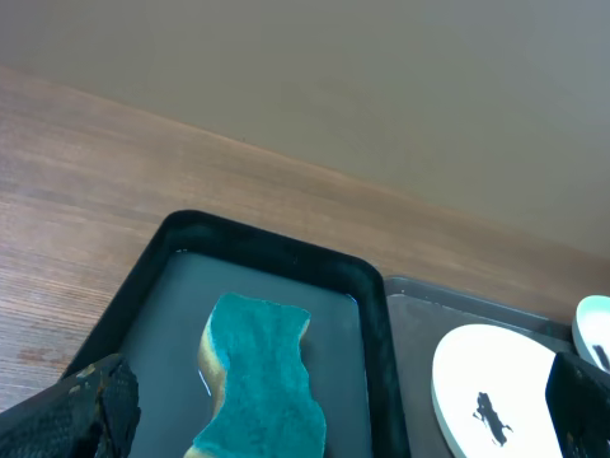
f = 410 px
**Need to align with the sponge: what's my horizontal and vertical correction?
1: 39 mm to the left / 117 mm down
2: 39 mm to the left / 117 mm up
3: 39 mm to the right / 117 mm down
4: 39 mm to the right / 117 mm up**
1: 39 mm to the left / 117 mm down

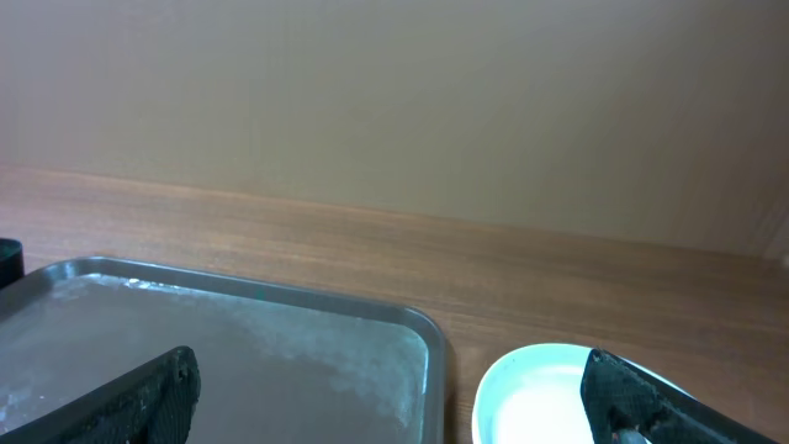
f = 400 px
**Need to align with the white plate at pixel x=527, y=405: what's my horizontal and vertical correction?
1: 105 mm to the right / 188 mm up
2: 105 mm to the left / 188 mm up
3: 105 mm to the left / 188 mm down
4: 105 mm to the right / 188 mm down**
4: 105 mm to the right / 188 mm down

